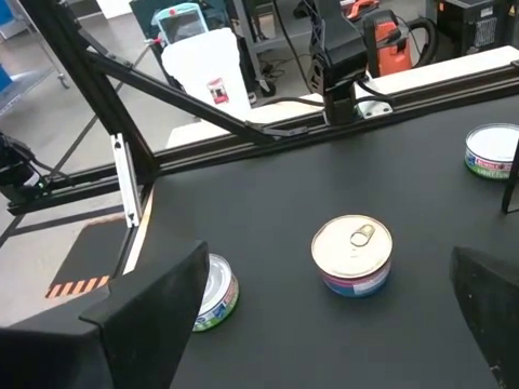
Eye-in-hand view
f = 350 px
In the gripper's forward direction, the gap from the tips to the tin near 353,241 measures 244 mm.
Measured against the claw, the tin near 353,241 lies right.
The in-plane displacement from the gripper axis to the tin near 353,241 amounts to 47 mm right and 123 mm down.
